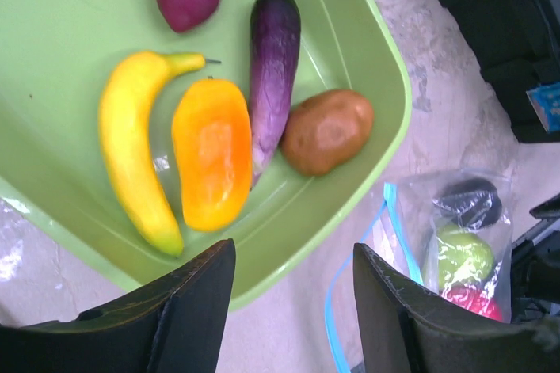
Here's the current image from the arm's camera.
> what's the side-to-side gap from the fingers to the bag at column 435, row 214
6.0in to the right
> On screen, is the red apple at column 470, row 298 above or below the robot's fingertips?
Below
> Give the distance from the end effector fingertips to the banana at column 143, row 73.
About 7.2in
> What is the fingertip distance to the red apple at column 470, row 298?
About 12.6in
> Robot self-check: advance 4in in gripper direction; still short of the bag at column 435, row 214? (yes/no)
Yes
